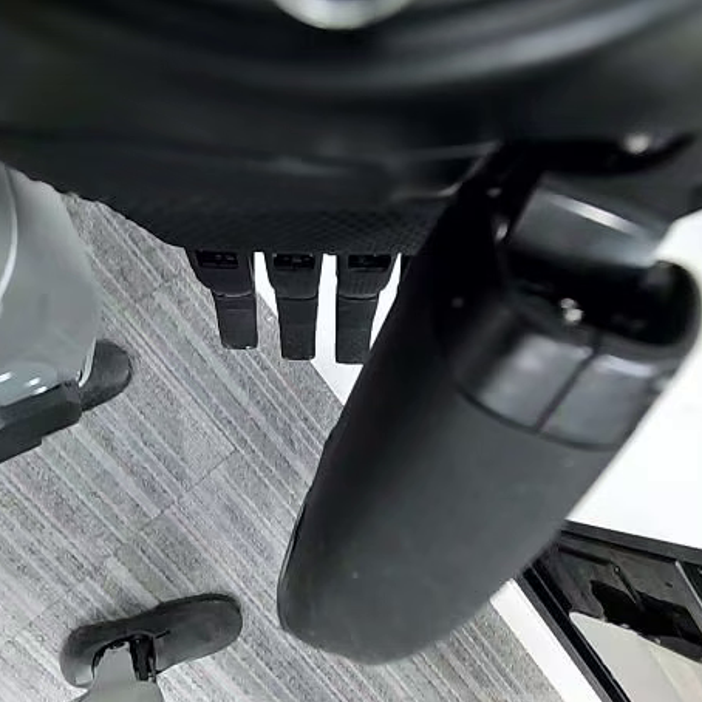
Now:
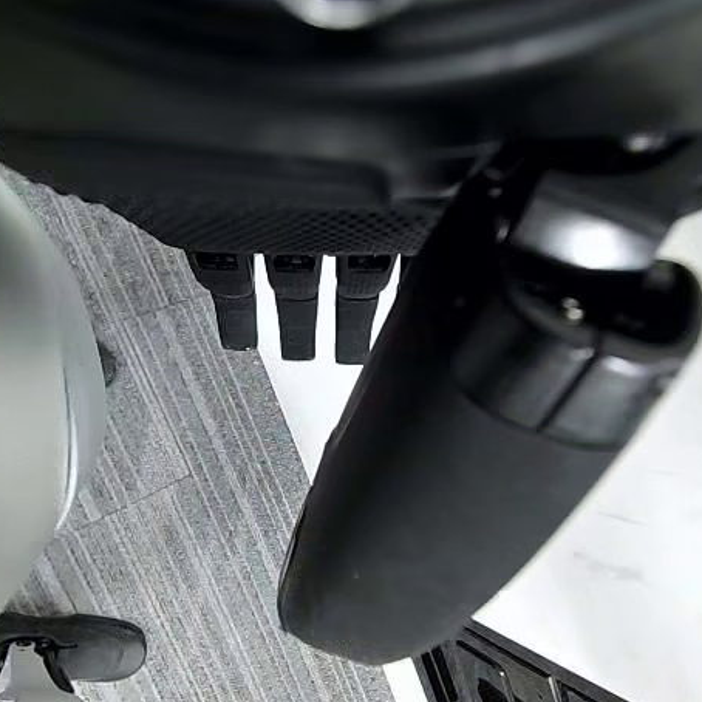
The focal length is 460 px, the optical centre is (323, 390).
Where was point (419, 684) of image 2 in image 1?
[528, 601]
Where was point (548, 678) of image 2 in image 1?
[674, 562]
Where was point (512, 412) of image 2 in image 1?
on the gripper
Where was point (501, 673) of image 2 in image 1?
[615, 569]
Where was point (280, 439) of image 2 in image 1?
[317, 392]
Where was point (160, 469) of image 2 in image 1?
[204, 451]
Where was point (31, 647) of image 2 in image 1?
[125, 646]
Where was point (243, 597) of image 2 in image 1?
hidden
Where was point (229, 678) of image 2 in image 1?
hidden
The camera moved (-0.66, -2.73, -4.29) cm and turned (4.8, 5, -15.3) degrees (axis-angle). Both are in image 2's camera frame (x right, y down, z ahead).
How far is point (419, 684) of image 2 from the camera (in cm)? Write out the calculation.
In image 1: (528, 601)
Lens distortion: small
With the camera's turn undone = (528, 601) rotated by (-4.8, -5, 15.3) degrees = (422, 685)
Parallax in x = 422 - 419 = 3 px, too small to triangulate
Estimated depth ≈ 62.6 cm
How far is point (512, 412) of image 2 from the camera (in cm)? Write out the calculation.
In image 1: it moves with the camera, so can't triangulate
Estimated depth ≈ 4.1 cm
